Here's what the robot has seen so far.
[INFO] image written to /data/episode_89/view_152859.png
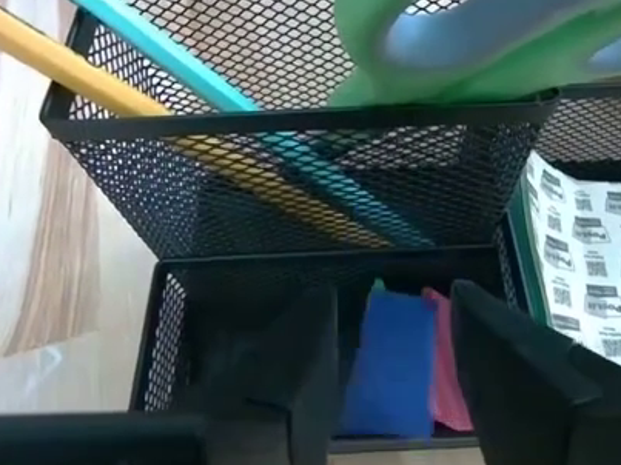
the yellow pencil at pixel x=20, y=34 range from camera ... 9.7 cm
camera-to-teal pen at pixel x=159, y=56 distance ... 11.7 cm
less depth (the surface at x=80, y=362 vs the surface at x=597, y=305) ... The surface at x=597, y=305
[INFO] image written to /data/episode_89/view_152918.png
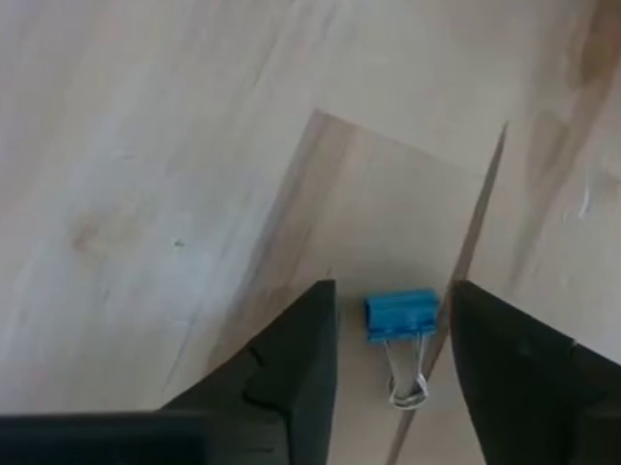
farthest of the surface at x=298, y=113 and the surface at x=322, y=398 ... The surface at x=298, y=113
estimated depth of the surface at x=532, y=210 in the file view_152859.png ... 16.1 cm
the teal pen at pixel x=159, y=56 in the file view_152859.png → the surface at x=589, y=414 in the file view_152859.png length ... 11.0 cm
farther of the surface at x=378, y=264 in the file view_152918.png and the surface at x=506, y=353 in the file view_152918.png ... The surface at x=378, y=264 in the file view_152918.png
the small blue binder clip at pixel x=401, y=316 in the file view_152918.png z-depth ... 10.5 cm
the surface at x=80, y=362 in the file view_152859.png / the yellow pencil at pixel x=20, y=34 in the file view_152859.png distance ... 11.9 cm
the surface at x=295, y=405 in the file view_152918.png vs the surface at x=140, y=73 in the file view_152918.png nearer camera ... The surface at x=295, y=405 in the file view_152918.png
